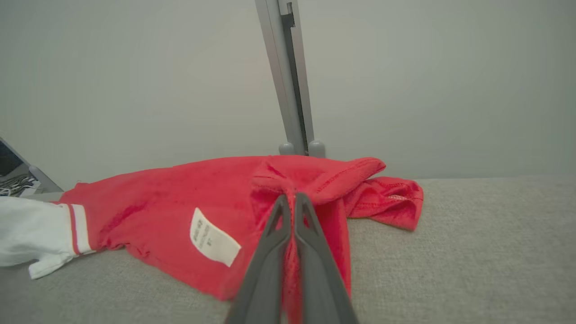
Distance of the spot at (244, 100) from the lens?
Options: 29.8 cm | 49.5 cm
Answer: 49.5 cm
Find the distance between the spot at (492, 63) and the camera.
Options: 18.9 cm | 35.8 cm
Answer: 35.8 cm
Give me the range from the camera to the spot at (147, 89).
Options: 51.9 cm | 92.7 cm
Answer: 51.9 cm
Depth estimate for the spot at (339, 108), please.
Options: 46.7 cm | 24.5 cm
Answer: 46.7 cm
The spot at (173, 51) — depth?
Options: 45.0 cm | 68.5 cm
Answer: 45.0 cm
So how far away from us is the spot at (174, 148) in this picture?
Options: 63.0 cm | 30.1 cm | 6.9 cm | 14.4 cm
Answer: 63.0 cm
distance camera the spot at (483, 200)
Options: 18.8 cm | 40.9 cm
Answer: 18.8 cm
